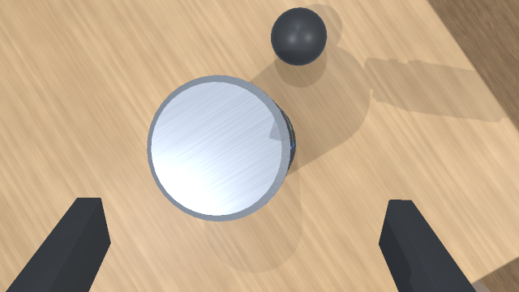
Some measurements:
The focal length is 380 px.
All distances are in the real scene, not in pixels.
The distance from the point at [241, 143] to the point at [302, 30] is 4.1 in.
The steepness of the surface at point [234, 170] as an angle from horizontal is 0°.
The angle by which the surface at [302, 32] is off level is 10°.
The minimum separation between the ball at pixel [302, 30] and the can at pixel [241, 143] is 1.1 in.
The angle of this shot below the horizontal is 83°.
